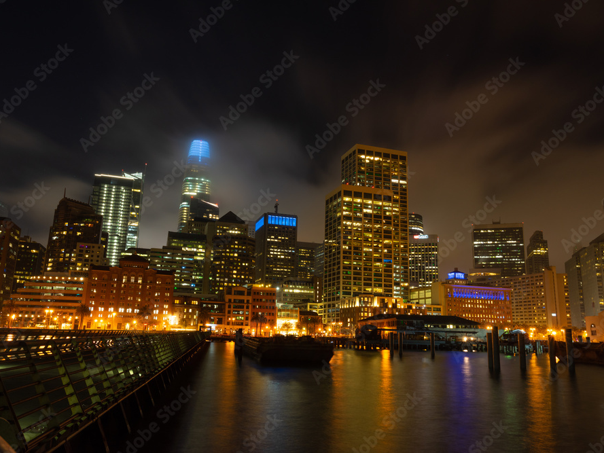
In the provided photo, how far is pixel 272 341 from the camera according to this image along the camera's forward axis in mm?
65004

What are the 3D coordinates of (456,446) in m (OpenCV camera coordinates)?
(6.22, 8.91, 17.87)

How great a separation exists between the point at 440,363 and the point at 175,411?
6710cm

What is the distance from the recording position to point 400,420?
22985 mm

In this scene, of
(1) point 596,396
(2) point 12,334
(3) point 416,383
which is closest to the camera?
(2) point 12,334

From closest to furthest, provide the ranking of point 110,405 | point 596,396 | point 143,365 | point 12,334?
point 110,405 < point 12,334 < point 143,365 < point 596,396

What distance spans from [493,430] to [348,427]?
7044mm

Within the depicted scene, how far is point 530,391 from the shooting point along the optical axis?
38.5 metres

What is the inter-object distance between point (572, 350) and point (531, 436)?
5084 centimetres

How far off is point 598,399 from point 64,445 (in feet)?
128

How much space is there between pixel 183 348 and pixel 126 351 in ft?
103

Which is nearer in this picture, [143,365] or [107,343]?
[107,343]

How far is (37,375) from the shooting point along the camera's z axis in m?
8.49

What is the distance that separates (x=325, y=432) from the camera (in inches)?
761

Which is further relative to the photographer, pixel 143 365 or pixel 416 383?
pixel 416 383

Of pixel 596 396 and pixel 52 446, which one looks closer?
pixel 52 446

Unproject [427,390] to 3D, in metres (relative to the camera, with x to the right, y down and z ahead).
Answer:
(10.41, 13.75, 36.89)

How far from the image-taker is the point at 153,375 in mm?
22534

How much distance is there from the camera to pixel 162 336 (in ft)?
107

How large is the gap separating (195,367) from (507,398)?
3085 centimetres

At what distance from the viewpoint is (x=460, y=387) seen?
40734mm

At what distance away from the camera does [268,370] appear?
50852 millimetres

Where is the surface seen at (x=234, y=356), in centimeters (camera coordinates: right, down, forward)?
(-1127, 2180, 7375)
